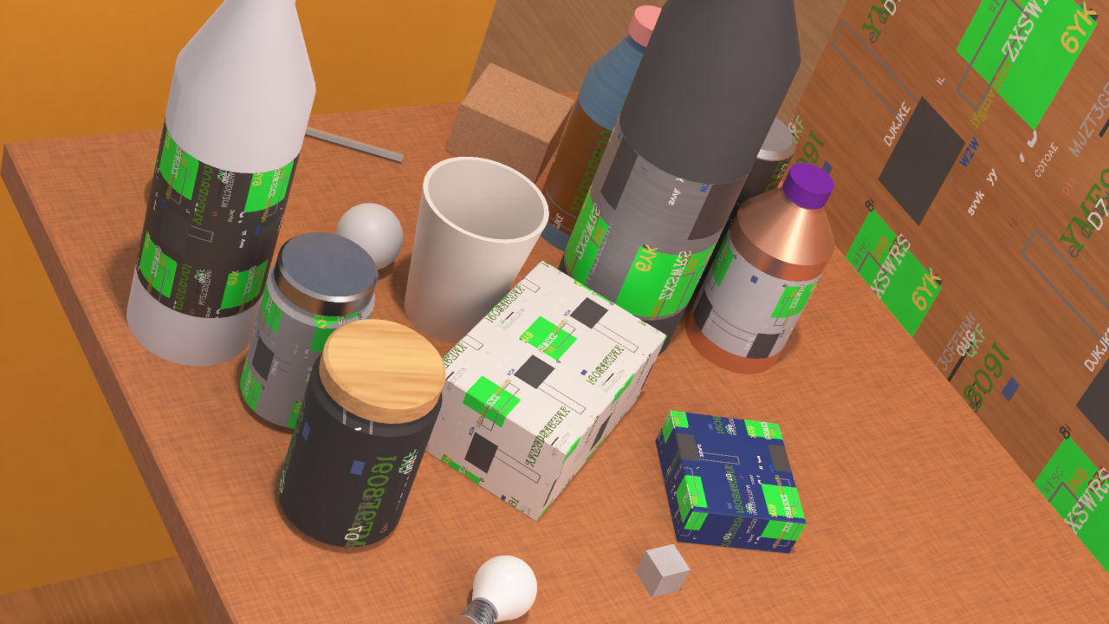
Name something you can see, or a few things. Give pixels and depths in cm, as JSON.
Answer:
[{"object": "box", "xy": [510, 122], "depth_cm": 128.0}, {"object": "bottle", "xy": [764, 274], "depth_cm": 117.0}]

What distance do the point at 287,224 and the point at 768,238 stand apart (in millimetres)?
313

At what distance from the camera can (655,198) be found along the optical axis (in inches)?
43.66

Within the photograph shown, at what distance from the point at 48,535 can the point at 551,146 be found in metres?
0.95

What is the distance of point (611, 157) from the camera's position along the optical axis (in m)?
1.13

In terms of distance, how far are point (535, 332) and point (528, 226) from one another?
8.1cm

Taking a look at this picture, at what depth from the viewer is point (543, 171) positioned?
1325mm

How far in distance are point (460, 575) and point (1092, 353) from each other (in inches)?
22.32

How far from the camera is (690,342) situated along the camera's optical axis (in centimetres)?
123.4

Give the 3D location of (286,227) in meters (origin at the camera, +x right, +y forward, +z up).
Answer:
(-0.175, 1.197, 0.055)

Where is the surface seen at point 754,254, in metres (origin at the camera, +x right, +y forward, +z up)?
(0.127, 1.167, 0.037)

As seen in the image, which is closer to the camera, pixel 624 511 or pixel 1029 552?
pixel 624 511

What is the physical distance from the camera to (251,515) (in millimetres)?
1013

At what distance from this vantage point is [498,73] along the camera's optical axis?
1320 millimetres

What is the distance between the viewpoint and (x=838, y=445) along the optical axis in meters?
1.20

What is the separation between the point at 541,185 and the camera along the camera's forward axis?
1.31m

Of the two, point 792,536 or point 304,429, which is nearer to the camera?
point 304,429

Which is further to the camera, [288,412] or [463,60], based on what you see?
[463,60]
